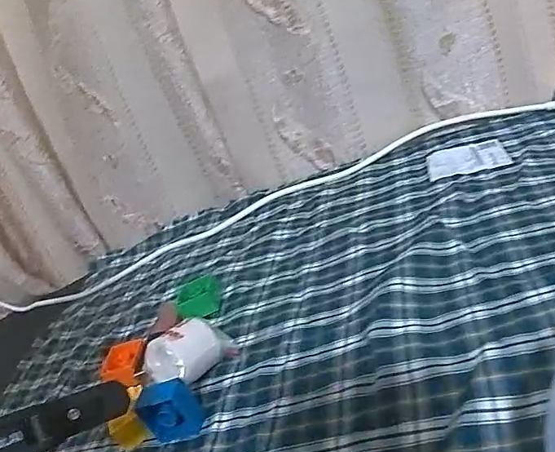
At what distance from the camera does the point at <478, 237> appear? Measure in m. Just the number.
0.333

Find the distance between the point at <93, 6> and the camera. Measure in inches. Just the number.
20.5

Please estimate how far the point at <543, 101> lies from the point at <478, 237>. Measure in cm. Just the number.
28.9

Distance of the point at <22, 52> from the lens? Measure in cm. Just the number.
57.2

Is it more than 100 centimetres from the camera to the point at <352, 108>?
no

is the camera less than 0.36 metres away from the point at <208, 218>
no

